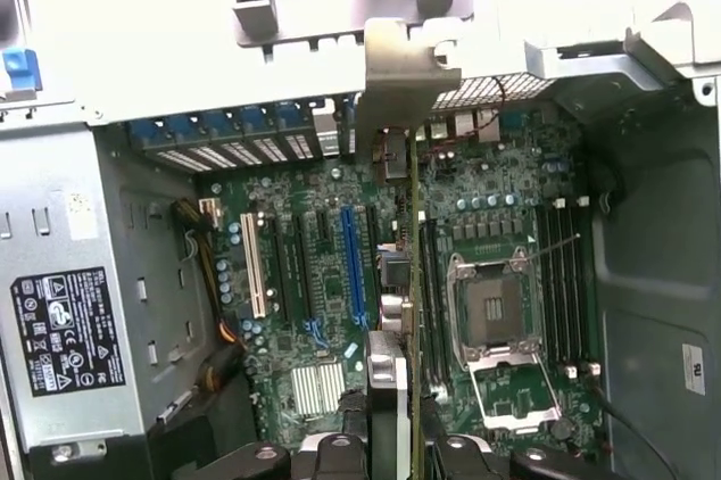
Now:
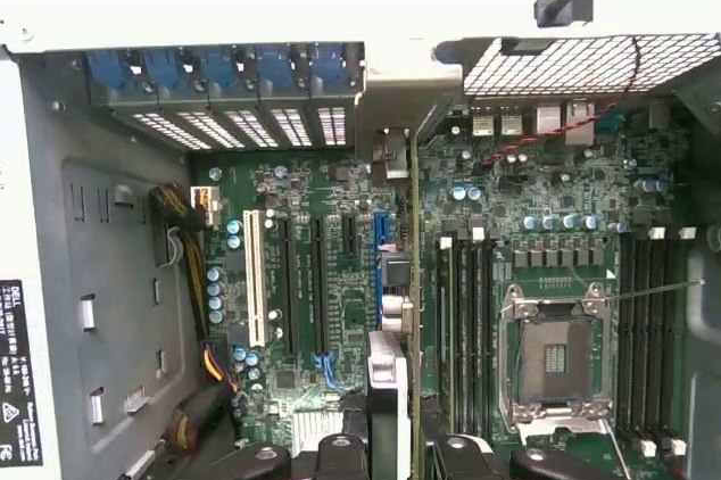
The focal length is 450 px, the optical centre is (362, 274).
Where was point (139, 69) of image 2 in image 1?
[161, 124]
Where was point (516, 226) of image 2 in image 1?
[453, 208]
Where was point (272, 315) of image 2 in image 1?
[269, 293]
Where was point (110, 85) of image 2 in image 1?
[143, 136]
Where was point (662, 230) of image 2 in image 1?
[563, 200]
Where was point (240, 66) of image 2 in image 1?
[229, 115]
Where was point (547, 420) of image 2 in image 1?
[491, 357]
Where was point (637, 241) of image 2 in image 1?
[548, 211]
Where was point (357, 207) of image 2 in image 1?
[328, 204]
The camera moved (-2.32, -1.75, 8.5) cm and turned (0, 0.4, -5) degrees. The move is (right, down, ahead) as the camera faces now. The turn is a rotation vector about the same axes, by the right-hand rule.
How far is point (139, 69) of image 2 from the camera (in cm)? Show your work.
Same point in image 1: (161, 124)
Lens distortion: small
Without the rotation = (161, 124) rotated by (0, -0.4, 5) degrees = (171, 106)
Shift in y = 106 − 69 = 37 px
Pixels from centre = 106 − 274 = -168 px
Depth = (focal length × move down − pixels from centre × move ahead) ÷ shift = (450 × (-1.75) − (-168) × 8.5) ÷ 37 = (-787.5 − (-1428)) ÷ 37 = 640.5 ÷ 37 = 17.3 cm
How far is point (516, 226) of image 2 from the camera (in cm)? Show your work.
Same point in image 1: (453, 208)
Lens distortion: small
Without the rotation = (453, 208) rotated by (0, -0.4, 5) degrees = (455, 216)
Shift in x = 455 − 516 = -61 px
Pixels from centre = 455 − 362 = 93 px
Depth = (focal length × move right − pixels from centre × move ahead) ÷ shift = (450 × (-2.32) − 93 × 8.5) ÷ (-61) = (-1044 − 790.5) ÷ (-61) = -1834.5 ÷ (-61) = 30.1 cm
